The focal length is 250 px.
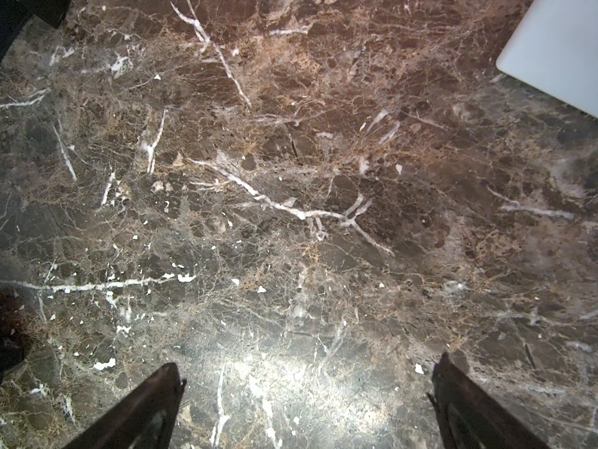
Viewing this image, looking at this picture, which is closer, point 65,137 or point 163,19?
point 163,19

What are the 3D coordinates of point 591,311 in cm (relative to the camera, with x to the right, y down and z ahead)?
(21.5, 5.9, 17.8)

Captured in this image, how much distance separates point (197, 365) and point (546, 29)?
1.271 feet

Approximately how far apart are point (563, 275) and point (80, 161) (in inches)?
19.71

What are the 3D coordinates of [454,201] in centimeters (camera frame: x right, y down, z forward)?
(13.1, -1.8, 20.9)

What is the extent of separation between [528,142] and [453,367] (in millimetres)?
205

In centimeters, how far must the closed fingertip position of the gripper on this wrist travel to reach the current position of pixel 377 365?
14.5

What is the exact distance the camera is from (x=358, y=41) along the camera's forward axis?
0.807 feet

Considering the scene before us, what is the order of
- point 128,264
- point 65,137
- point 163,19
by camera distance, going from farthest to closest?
point 65,137 → point 163,19 → point 128,264

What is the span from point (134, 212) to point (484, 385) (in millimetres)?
369

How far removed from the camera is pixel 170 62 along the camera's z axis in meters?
0.299

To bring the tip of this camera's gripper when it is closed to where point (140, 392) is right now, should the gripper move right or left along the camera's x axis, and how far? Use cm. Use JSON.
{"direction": "left", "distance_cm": 5.0}

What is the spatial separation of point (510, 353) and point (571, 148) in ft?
0.511

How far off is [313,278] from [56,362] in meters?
0.322

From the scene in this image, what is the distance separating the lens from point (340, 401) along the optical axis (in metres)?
0.214

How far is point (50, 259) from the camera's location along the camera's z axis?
1.036 feet

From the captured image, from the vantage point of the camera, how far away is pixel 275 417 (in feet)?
0.745

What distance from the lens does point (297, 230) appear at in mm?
240

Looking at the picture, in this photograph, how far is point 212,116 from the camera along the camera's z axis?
0.278 m

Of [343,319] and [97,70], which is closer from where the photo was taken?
[343,319]

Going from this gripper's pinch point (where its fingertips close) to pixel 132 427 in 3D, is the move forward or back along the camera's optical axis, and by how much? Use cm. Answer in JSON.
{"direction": "back", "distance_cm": 2.5}

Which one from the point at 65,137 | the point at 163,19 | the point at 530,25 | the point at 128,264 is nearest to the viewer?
the point at 530,25

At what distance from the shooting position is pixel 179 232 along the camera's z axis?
0.896 ft

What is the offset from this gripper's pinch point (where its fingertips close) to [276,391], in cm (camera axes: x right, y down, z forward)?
(-2.3, 9.1, 13.5)

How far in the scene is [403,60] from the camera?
9.21 inches

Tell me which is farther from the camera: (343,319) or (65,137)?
(65,137)

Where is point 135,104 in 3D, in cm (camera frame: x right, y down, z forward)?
(-19.4, -13.3, 30.6)
